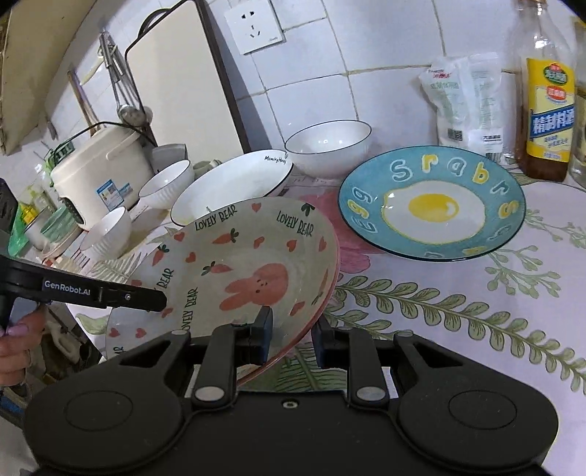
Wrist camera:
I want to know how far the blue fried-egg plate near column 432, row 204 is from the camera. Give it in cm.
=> I'd say 26.7 centimeters.
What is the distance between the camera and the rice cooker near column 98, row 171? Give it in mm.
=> The rice cooker near column 98, row 171 sits about 486 millimeters away.
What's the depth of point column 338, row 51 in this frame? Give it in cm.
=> Point column 338, row 51 sits about 31.2 centimeters away.
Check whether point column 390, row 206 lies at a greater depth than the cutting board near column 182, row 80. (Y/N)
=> N
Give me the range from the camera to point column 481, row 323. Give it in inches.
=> Approximately 6.4 inches.
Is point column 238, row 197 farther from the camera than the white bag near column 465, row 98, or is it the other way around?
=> Farther: point column 238, row 197
